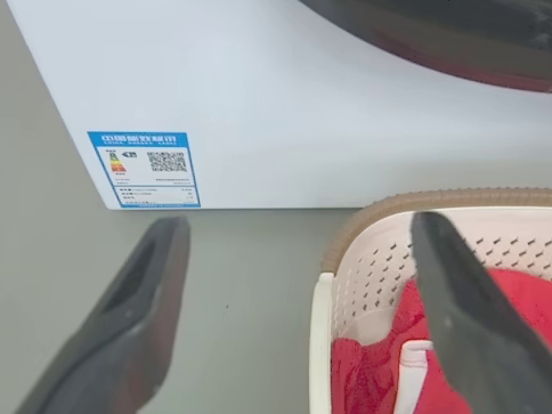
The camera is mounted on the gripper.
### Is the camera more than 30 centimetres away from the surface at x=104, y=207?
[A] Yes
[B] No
A

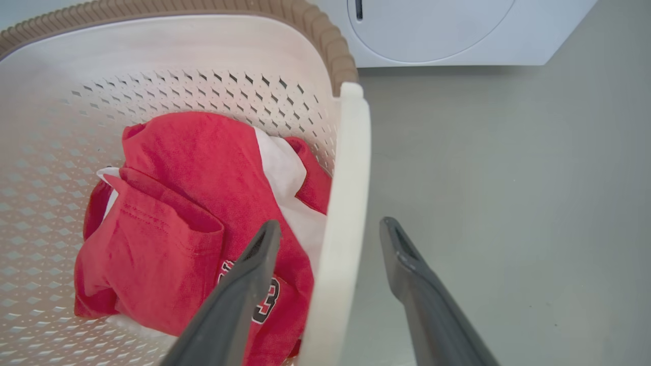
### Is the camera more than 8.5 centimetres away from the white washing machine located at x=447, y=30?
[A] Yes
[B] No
A

